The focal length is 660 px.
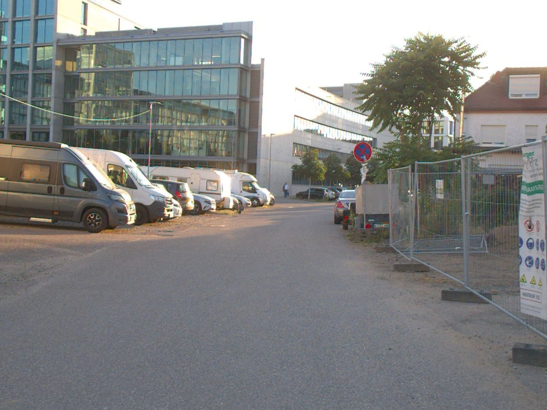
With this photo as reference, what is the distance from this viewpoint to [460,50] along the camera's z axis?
2028cm

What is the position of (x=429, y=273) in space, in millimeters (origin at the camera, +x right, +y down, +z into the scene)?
(2895, 1202, 12159)

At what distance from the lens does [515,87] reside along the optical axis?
126 feet

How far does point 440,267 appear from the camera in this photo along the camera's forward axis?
13.0 meters

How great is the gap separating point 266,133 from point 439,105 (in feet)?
184

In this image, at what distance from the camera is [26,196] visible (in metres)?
19.9

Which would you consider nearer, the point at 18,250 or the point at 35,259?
the point at 35,259

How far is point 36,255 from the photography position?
43.1 ft

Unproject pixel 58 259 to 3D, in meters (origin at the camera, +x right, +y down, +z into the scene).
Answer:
(-4.16, 1.01, 12.72)

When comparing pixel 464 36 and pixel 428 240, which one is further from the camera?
pixel 464 36

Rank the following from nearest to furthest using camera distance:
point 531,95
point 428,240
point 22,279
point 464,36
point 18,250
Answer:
point 22,279
point 18,250
point 428,240
point 464,36
point 531,95

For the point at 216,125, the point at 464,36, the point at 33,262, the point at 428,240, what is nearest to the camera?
the point at 33,262

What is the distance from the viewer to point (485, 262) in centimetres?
1367

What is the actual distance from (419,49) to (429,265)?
391 inches

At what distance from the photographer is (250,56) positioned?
7715 centimetres

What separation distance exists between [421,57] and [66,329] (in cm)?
1550

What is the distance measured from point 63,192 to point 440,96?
11834mm

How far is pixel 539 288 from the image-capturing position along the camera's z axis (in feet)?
21.0

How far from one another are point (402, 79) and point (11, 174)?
40.4 ft

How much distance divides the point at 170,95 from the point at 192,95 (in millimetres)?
3079

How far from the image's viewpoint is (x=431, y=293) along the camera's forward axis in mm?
9900

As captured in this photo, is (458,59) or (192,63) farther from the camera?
(192,63)

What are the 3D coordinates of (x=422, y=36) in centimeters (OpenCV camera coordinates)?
(495, -533, 2159)
